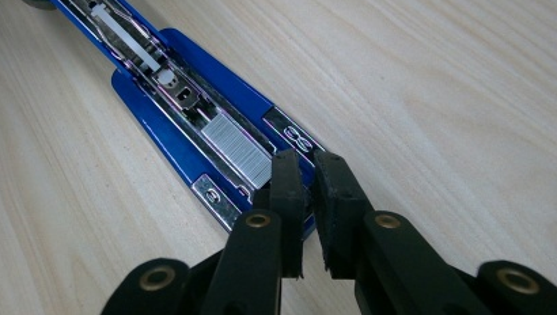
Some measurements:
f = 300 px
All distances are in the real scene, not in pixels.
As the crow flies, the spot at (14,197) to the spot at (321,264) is 16.8 centimeters.
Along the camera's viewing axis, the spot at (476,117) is 13.8 centimeters out.
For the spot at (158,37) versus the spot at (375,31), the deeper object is the spot at (375,31).
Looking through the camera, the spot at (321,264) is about 12.8 centimeters away.
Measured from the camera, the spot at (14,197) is 16.0 centimeters away.
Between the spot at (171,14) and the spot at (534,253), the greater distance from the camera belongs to the spot at (171,14).
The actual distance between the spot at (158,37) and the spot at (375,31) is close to 11.1 centimeters.
